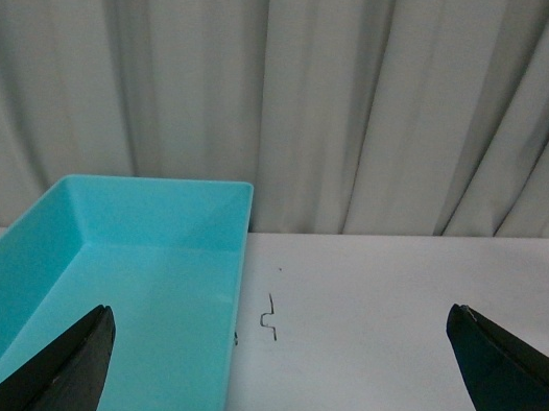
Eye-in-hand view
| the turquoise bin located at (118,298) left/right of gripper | left |
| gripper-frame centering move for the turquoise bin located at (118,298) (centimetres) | left 14.4, down 24.4 |
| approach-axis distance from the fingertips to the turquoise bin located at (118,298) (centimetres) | 28.8 |
